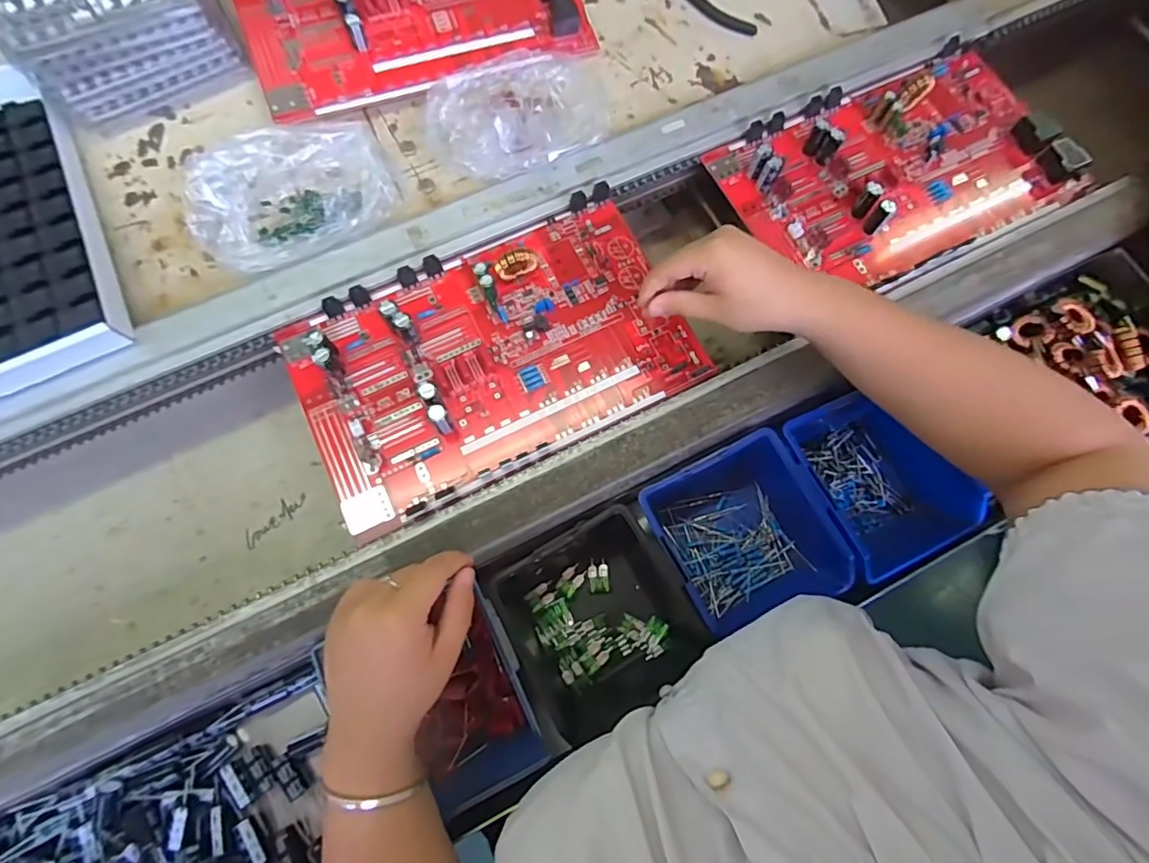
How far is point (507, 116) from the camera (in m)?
0.472
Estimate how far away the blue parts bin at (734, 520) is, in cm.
42.8
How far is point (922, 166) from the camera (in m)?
0.495
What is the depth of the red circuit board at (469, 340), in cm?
45.4
